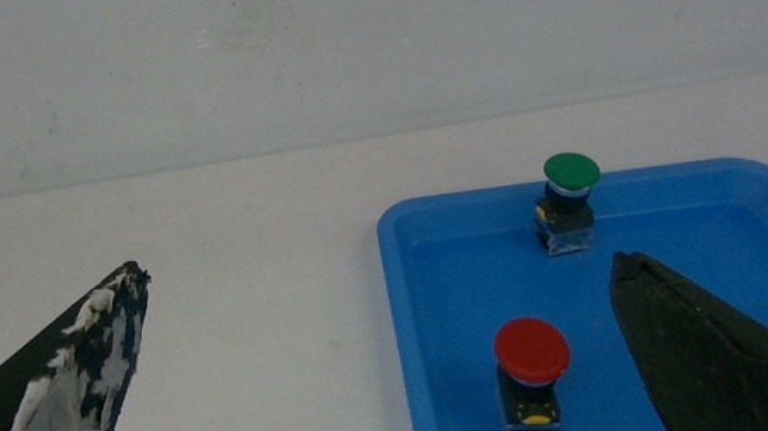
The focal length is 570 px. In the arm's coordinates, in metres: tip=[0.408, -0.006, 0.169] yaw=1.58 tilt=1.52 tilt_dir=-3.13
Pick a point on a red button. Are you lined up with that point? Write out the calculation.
Red button: pixel (531, 347)
Spot straight below the gripper: below the image
Gap right in the image ≈ 0.071 m
Gap up in the image ≈ 0.114 m
Image right, in the arm's axes = (cos(yaw), sin(yaw)) = (cos(1.58), sin(1.58)) = (-0.009, 1.000)
Image up, in the arm's axes = (-sin(yaw), cos(yaw)) = (-1.000, -0.009)
Move = gap right × image right + gap up × image up = 0.071 × (-0.009, 1.000) + 0.114 × (-1.000, -0.009) = (-0.115, 0.070) m
Goal = tip + move = (0.408, -0.006) + (-0.115, 0.070) = (0.293, 0.064) m
Distance to move = √((-0.115)² + 0.070²) = 0.135 m
Lined up (within 0.02 m)? 0.135 ≥ 0.02, so no
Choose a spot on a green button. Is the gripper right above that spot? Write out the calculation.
Green button: pixel (570, 171)
Spot straight below the gripper: below the image
Gap right in the image ≈ 0.138 m
Gap up in the image ≈ 0.251 m
Image right, in the arm's axes = (cos(yaw), sin(yaw)) = (cos(1.58), sin(1.58)) = (-0.009, 1.000)
Image up, in the arm's axes = (-sin(yaw), cos(yaw)) = (-1.000, -0.009)
Move = gap right × image right + gap up × image up = 0.138 × (-0.009, 1.000) + 0.251 × (-1.000, -0.009) = (-0.252, 0.136) m
Goal = tip + move = (0.408, -0.006) + (-0.252, 0.136) = (0.156, 0.130) m
Distance to move = √((-0.252)² + 0.136²) = 0.286 m
Lined up (within 0.02 m)? 0.286 ≥ 0.02, so no
